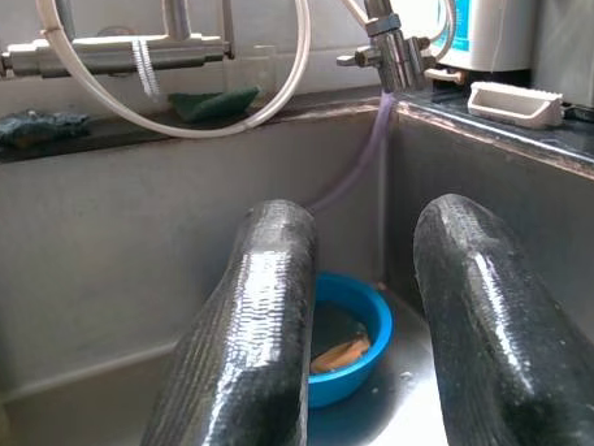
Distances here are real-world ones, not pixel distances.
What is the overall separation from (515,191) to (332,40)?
10.16 inches

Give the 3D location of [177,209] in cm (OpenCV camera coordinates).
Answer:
(-10.8, -1.2, 47.5)

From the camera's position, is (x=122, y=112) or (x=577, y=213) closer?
(x=577, y=213)

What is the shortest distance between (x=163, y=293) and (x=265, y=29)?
27.0cm

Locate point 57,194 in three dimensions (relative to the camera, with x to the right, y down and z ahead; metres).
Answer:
(-0.194, -0.024, 0.430)

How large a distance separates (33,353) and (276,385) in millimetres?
478

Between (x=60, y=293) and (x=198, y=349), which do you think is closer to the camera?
(x=198, y=349)

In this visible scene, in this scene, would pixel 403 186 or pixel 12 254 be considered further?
pixel 403 186

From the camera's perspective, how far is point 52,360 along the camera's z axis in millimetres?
477

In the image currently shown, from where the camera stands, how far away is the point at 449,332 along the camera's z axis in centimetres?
7.8

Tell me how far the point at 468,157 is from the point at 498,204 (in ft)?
0.157

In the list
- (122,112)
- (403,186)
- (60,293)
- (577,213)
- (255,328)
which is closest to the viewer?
(255,328)

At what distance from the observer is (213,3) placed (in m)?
0.457

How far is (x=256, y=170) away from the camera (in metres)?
0.493

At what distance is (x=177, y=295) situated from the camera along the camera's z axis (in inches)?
19.82

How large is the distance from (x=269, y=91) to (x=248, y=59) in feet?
0.121

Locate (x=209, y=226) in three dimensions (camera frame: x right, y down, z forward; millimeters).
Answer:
(-81, 3, 493)

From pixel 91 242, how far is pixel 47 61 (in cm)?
15.1

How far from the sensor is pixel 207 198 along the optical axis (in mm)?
483

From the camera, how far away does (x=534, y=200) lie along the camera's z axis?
0.360 metres

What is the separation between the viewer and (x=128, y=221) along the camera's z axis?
1.512ft

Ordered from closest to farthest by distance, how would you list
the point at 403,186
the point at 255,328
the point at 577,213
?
the point at 255,328, the point at 577,213, the point at 403,186

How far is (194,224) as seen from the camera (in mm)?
486
